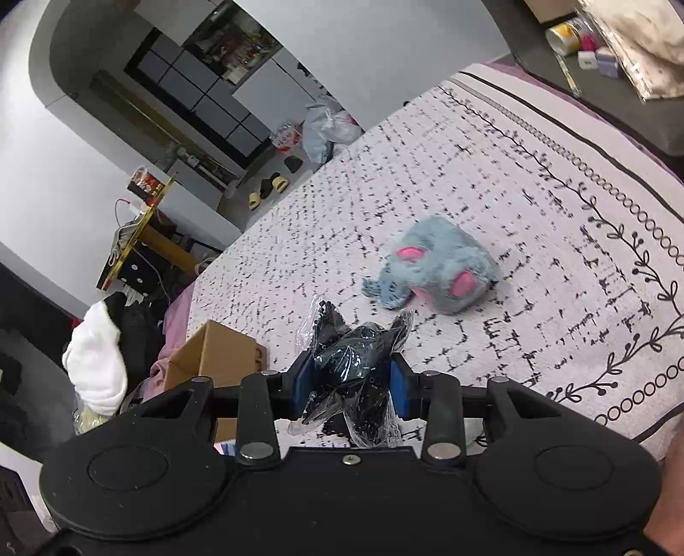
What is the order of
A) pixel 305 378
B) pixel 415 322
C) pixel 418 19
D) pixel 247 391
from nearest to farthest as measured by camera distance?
pixel 247 391 → pixel 305 378 → pixel 415 322 → pixel 418 19

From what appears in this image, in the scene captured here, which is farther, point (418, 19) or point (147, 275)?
point (147, 275)

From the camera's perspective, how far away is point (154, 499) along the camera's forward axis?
3.6 cm

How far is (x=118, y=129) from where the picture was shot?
235.1 centimetres

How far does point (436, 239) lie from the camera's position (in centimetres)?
27.2

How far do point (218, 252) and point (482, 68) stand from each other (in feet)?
6.05

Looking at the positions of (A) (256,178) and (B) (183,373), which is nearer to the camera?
(B) (183,373)

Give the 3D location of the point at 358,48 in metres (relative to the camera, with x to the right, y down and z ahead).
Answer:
(0.033, -1.084, 1.189)

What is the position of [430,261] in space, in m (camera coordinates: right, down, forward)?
(0.066, -0.017, 0.262)

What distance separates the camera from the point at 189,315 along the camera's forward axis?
2.641 ft

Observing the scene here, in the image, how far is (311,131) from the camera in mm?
1709

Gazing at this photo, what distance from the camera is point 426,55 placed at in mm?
1220

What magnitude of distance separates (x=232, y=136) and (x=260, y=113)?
0.79 metres

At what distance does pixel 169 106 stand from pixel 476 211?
3.59 meters

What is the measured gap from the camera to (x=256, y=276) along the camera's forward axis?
616 mm

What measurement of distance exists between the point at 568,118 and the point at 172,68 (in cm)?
357.5

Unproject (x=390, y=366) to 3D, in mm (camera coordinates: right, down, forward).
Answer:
(16, 34, 126)

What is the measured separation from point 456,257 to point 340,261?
0.751ft

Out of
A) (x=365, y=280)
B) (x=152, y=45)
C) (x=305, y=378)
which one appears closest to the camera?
(x=305, y=378)

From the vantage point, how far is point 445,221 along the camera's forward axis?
0.28 metres

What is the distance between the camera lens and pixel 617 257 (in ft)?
0.63

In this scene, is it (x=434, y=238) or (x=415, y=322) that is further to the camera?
(x=415, y=322)

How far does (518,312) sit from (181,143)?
3608mm
